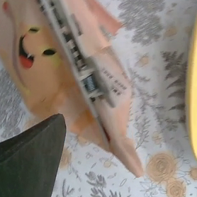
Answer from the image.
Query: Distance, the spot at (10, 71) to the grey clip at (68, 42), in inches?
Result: 5.2 inches.
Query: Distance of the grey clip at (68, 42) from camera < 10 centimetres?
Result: No.
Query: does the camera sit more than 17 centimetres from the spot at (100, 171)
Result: Yes.
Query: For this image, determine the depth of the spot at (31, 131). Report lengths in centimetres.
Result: 12.1 centimetres.
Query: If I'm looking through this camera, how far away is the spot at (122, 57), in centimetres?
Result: 37.8 centimetres.
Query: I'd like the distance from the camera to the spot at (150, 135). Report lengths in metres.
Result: 0.388 metres.
